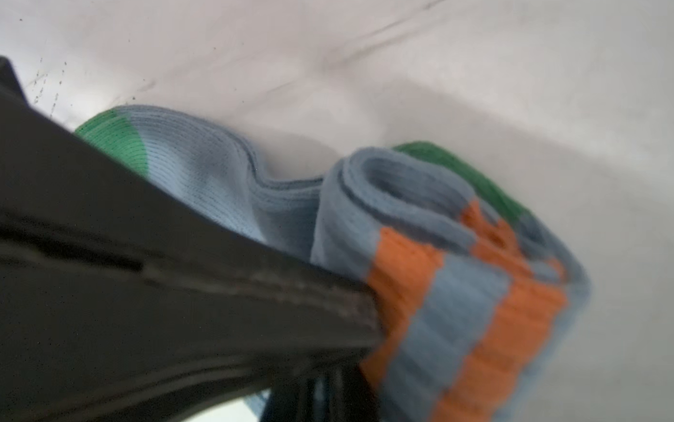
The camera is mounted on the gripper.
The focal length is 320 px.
**Question:** I'm trying to figure out if the surface at (582,99) or the surface at (206,18) is closer to the camera. Which?
(a) the surface at (206,18) (b) the surface at (582,99)
**Answer:** b

**Question:** what is distance of the surface at (598,321) to the camera
(a) 12.6 cm (b) 18.7 cm (c) 27.8 cm (d) 8.5 cm
**Answer:** d

**Question:** Compared with the surface at (512,202), is the surface at (115,22) closer to the camera?
(a) Yes (b) No
**Answer:** b

**Question:** How far does the surface at (648,308) lie from the point of view of this shot?
(a) 8.1 cm (b) 15.4 cm
**Answer:** a

**Question:** Camera-to-surface at (578,413) range?
(a) 9.0 cm (b) 15.1 cm (c) 25.3 cm (d) 42.6 cm
**Answer:** a

